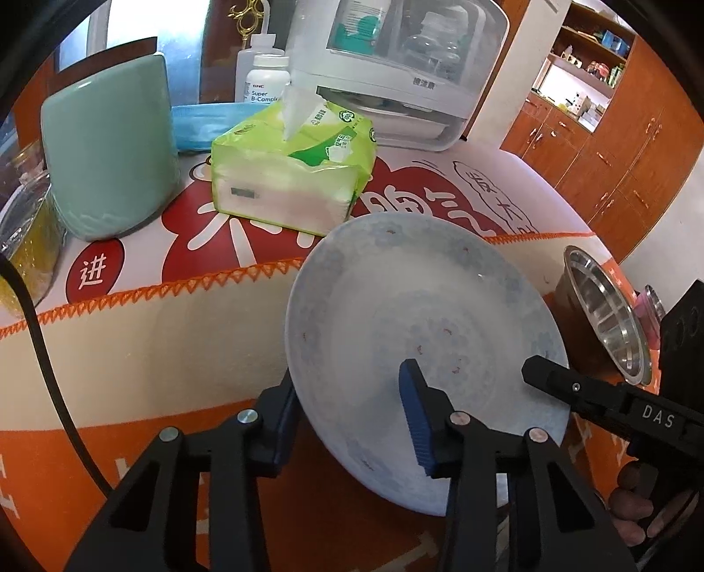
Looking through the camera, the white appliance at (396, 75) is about 0.218 metres away.
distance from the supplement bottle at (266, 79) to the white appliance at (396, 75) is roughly 0.142 metres
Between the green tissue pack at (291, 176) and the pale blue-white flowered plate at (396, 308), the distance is 0.104 metres.
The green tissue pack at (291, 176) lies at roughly 0.153 metres from the camera.
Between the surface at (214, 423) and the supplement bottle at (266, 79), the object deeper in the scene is the supplement bottle at (266, 79).
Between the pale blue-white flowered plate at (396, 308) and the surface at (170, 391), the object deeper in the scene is the pale blue-white flowered plate at (396, 308).
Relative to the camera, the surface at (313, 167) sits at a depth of 0.149 metres.
